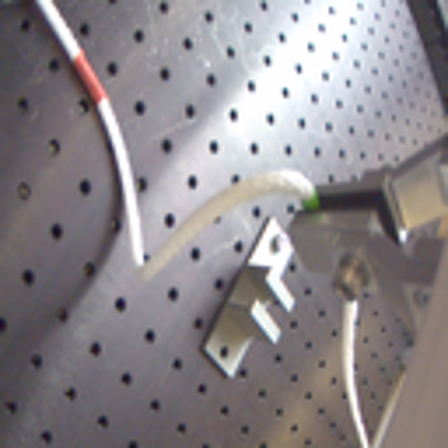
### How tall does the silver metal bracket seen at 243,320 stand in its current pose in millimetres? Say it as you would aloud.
Twenty-nine millimetres.

